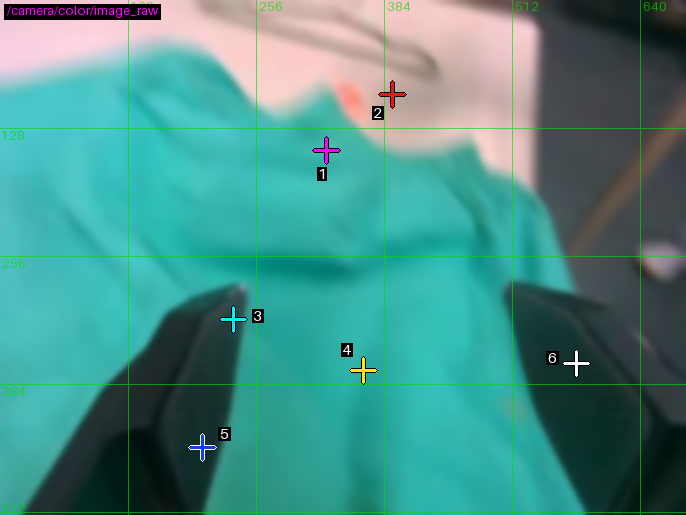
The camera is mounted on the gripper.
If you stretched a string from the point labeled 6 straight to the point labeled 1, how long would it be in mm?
The point labeled 6 and the point labeled 1 sit about 245 mm from each other.
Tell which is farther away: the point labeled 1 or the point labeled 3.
Between the point labeled 3 and the point labeled 1, the one that lies farther from the camera is the point labeled 1.
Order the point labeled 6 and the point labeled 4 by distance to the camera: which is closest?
Out of the point labeled 6 and the point labeled 4, closest to the camera is the point labeled 6.
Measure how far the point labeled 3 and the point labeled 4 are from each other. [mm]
The point labeled 4 lies at a distance from the point labeled 3 of about 113 mm.
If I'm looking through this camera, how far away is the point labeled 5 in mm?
Measured from the camera, the point labeled 5 is 72 mm away.
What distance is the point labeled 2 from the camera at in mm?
From where the picture was taken, the point labeled 2 is about 374 mm away.
